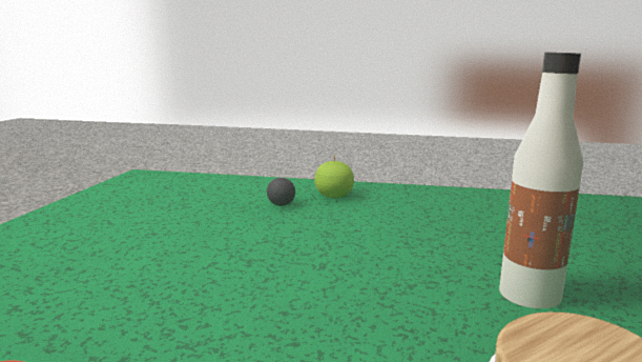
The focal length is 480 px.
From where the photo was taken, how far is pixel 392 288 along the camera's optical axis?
0.478m

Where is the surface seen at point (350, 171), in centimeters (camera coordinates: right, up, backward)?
(4.8, 1.5, -75.3)

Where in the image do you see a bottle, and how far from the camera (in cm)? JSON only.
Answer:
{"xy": [544, 192], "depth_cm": 40.5}

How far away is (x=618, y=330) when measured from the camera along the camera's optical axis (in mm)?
227

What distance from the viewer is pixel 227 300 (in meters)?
0.465

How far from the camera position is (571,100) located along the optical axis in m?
0.397

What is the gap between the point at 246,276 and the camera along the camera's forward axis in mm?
513

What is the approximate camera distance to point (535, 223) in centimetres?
41.5

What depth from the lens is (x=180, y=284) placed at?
1.636ft

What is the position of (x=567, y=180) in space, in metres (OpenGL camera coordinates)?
(0.215, 0.001, -0.400)

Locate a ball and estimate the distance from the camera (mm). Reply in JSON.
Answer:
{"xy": [281, 192], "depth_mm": 710}

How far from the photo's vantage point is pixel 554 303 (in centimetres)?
43.4
